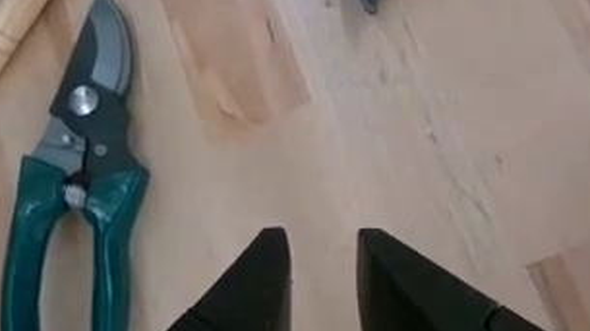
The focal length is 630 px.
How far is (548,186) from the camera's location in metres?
0.200

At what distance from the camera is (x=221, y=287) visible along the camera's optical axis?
81 mm

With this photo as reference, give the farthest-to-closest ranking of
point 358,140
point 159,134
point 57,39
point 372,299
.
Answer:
point 57,39, point 159,134, point 358,140, point 372,299

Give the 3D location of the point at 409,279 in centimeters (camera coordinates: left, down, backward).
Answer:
(-1.5, 1.5, -8.5)

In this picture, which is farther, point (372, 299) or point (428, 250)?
point (428, 250)

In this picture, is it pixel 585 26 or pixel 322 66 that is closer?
pixel 585 26

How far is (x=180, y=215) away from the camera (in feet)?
0.776

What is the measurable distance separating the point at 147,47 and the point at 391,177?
11.4 centimetres

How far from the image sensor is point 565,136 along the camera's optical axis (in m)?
0.201

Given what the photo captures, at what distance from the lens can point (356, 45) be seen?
228 mm

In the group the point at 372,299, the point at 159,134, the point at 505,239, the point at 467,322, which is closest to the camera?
the point at 467,322

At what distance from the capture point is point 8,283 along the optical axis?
22.5 centimetres

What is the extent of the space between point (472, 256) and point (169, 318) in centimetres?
10.9

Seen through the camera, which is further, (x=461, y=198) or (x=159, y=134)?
(x=159, y=134)

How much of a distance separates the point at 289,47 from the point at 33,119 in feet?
0.381

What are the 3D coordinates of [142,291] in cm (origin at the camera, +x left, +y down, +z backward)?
(5.7, 4.7, -23.5)

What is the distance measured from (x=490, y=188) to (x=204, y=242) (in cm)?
10.2

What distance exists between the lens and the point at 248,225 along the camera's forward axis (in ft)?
0.746

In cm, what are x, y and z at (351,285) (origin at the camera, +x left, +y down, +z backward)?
(-1.8, 4.0, -21.2)

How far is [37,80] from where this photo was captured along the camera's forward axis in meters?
0.270

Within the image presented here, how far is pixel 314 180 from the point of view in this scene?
22.3cm

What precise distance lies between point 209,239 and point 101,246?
0.130ft

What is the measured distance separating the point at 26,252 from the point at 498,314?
0.651 ft
